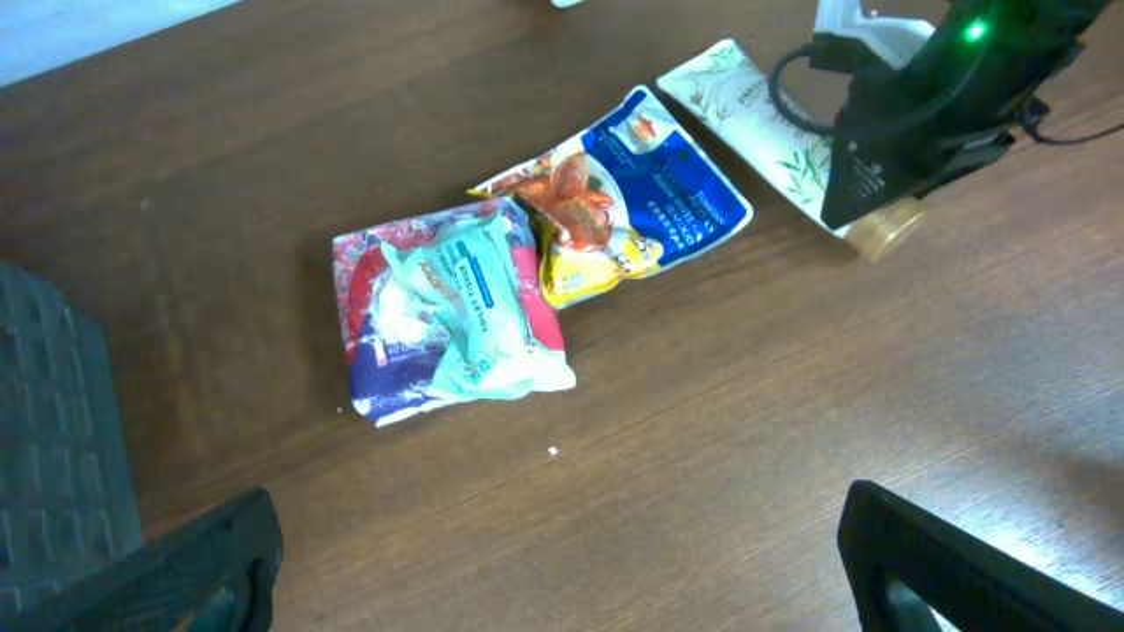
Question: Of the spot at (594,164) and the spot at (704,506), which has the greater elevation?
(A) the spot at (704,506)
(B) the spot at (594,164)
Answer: (B) the spot at (594,164)

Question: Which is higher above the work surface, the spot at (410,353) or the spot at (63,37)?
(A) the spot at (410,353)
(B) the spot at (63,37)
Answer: (A) the spot at (410,353)

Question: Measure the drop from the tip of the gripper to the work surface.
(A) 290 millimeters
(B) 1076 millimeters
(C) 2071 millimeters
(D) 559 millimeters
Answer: (A) 290 millimeters

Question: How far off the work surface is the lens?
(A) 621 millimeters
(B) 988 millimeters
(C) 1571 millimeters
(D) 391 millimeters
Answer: (D) 391 millimeters

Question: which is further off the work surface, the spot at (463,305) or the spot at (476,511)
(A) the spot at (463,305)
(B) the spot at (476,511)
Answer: (A) the spot at (463,305)

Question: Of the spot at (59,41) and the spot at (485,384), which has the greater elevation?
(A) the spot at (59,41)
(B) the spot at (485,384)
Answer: (B) the spot at (485,384)

